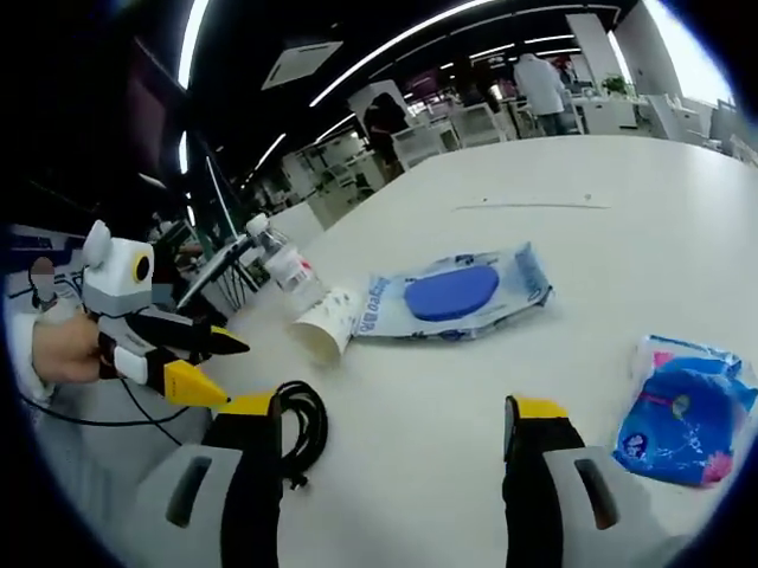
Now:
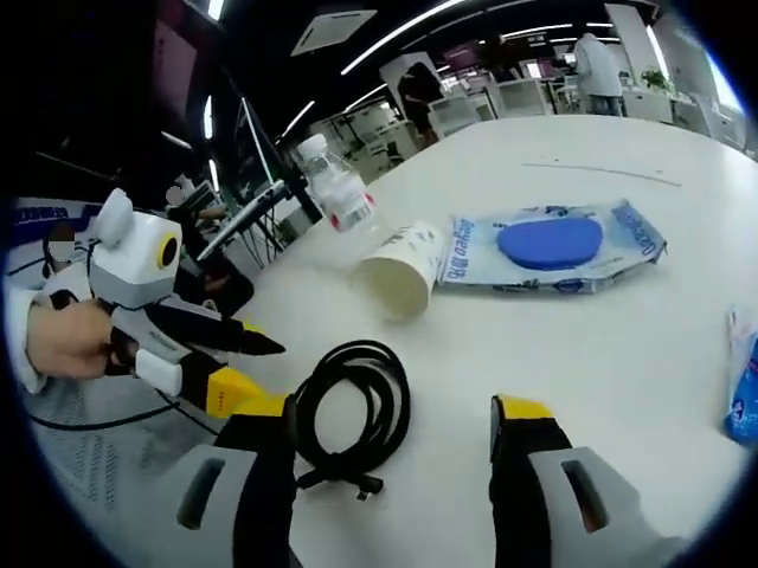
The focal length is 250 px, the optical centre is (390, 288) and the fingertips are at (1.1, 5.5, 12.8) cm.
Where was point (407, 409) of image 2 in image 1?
[322, 428]
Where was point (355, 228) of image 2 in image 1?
[296, 290]
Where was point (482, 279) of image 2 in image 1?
[385, 332]
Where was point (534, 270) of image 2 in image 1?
[428, 321]
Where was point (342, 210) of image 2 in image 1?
[283, 277]
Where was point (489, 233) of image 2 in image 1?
[400, 288]
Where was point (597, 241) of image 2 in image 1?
[491, 290]
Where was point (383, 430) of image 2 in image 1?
[310, 442]
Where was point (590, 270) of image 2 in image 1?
[475, 319]
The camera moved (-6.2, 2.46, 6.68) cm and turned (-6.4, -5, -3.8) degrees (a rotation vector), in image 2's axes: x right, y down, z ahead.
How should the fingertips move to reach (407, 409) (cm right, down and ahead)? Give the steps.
Same point in image 1: (322, 428)
Lens distortion: too large to triangulate
Depth by eye: about 14.6 cm
Right of the camera: about 1.1 cm
Down from the camera: about 7.8 cm
From the fingertips = (right, down, depth) - fingertips = (1.1, 7.8, 14.6) - (1.1, 5.5, 12.8) = (0.0, 2.3, 1.8) cm
Would the fingertips close on that exact spot? no
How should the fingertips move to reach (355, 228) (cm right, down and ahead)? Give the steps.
Same point in image 1: (296, 290)
Lens distortion: too large to triangulate
Depth by eye: about 27.1 cm
Right of the camera = (x - centre x) * depth / focal length = (355 - 390) * 27.1 / 250 = -3.8 cm
Down from the camera = (y - centre y) * depth / focal length = (228 - 288) * 27.1 / 250 = -6.5 cm
From the fingertips = (right, down, depth) - fingertips = (-3.8, -6.5, 27.1) - (1.1, 5.5, 12.8) = (-4.9, -12.0, 14.3) cm
Would the fingertips close on that exact spot? no
